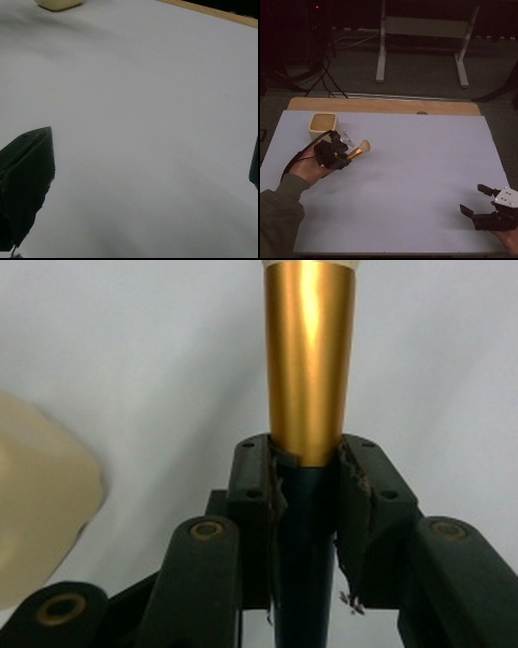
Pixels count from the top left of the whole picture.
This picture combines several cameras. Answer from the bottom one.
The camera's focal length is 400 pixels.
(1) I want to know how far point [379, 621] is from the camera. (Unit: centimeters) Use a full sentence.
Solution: The z-distance from the camera to point [379, 621] is 16.6 centimeters.
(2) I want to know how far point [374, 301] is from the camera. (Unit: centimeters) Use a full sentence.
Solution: The z-distance from the camera to point [374, 301] is 19.1 centimeters.
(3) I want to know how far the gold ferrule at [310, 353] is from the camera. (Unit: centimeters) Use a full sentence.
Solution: The z-distance from the camera to the gold ferrule at [310, 353] is 7.8 centimeters.
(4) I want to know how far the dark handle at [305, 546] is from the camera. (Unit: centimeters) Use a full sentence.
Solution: The z-distance from the camera to the dark handle at [305, 546] is 9.3 centimeters.
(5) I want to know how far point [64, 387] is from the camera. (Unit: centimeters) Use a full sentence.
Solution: The z-distance from the camera to point [64, 387] is 21.1 centimeters.
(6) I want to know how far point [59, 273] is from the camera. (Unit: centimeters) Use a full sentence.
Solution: The z-distance from the camera to point [59, 273] is 22.4 centimeters.
